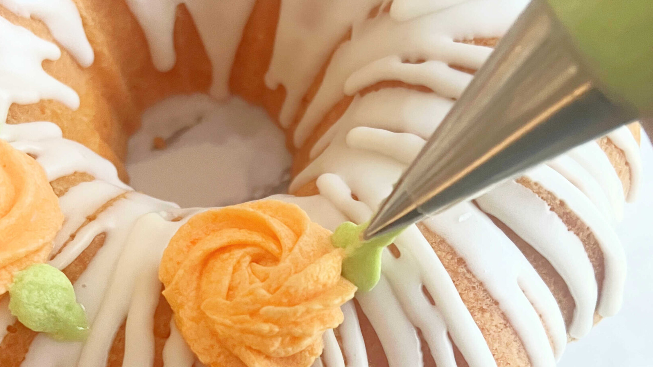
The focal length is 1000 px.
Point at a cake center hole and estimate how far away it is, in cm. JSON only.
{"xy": [208, 152], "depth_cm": 38.0}
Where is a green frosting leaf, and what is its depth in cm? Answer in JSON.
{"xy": [47, 303], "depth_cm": 26.5}
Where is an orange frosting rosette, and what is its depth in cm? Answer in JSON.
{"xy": [255, 290], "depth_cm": 25.1}
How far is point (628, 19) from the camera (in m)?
0.17
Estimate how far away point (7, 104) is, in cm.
29.4
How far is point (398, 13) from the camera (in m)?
0.30
